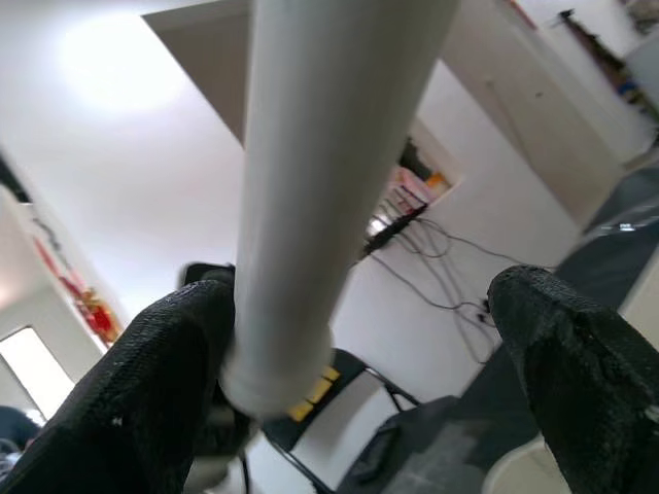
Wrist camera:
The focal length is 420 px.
[request] Straight-line distance, the point at (509, 298) to the point near (331, 154)? [cm]
[reply] 6 cm
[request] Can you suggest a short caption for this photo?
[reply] Pale cylinder in front of a gripper's dark fingers
[request] Could you estimate how much farther the point at (509, 298) is from the camera than the point near (331, 154)? [cm]
[reply] 3 cm
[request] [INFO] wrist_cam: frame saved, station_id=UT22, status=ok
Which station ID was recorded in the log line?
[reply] UT22
[request] Say whether the point at (615, 448) sits closer to the lens than the point at (220, 372) does. Return a boolean.
[reply] True
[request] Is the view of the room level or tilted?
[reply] The view of the room is tilted.
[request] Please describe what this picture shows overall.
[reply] A smooth, pale cylindrical object fills the foreground, with dark, textured gripper fingers on either side. Behind it is a tilted indoor view with white walls, loose cables and assorted items out of focus.
